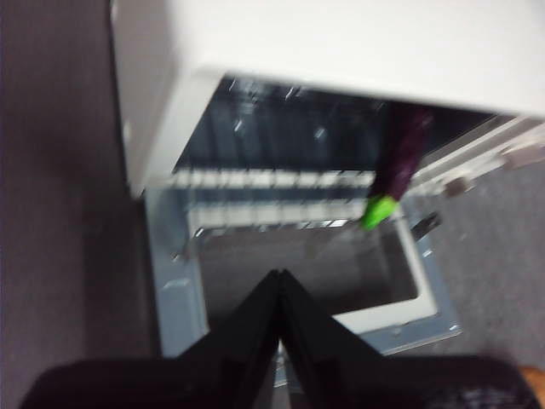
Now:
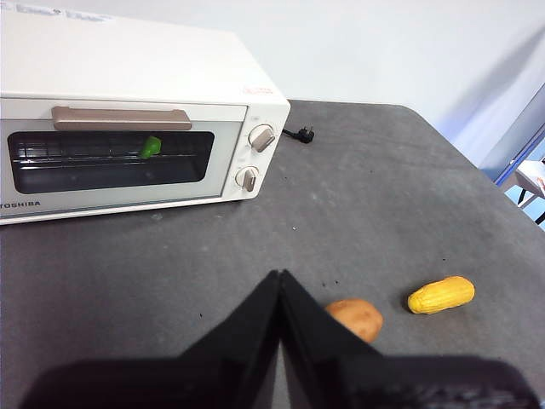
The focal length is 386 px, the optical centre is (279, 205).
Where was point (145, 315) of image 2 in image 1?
hidden
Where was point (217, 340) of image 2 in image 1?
on the gripper
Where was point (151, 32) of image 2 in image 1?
out of view
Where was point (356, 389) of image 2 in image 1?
on the gripper
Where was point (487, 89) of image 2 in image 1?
out of view
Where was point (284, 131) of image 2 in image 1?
hidden
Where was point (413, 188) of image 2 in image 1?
out of view
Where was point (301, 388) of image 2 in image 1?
on the gripper
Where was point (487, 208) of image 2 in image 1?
out of view
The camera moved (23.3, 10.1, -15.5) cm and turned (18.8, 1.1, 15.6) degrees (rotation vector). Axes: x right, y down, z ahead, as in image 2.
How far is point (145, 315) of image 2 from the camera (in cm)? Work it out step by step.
Match in image 1: hidden, so can't triangulate
Depth ≈ 45.7 cm
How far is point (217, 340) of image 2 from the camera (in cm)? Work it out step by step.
Match in image 1: it moves with the camera, so can't triangulate
Depth ≈ 8.5 cm
